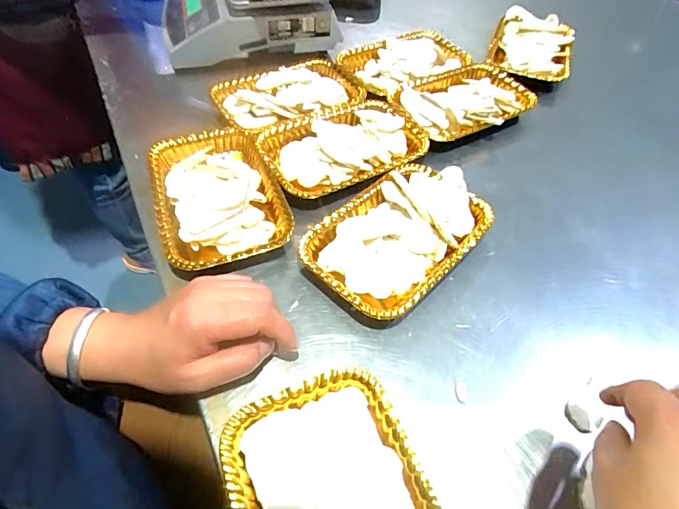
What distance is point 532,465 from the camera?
303 mm

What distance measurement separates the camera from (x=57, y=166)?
837 millimetres

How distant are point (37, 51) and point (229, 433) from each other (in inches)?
28.61

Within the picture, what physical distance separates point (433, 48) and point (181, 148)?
15.69 inches

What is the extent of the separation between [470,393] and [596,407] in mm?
96

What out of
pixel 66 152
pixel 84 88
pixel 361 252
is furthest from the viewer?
pixel 66 152

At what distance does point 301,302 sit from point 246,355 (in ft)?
0.263

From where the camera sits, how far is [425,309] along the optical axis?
37.5cm

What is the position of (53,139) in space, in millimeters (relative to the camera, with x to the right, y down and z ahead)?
(-544, -219, 782)

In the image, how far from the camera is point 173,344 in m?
0.282

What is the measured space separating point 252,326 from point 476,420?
188mm

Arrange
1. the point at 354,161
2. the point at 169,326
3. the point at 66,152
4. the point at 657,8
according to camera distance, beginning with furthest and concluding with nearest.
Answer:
the point at 657,8 → the point at 66,152 → the point at 354,161 → the point at 169,326

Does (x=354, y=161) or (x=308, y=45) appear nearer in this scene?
(x=354, y=161)

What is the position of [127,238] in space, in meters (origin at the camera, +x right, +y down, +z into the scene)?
(-0.570, -0.043, 1.107)

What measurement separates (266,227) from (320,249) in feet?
0.201

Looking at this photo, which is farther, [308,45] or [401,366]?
[308,45]

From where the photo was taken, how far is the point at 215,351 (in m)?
0.302

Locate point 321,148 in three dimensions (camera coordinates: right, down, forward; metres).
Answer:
(-0.020, -0.119, 0.465)

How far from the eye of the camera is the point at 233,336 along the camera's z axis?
11.36 inches

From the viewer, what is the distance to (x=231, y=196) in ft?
1.307

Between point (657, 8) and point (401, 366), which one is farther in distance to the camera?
point (657, 8)

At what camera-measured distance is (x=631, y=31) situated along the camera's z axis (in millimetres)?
1046

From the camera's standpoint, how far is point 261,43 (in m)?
0.575
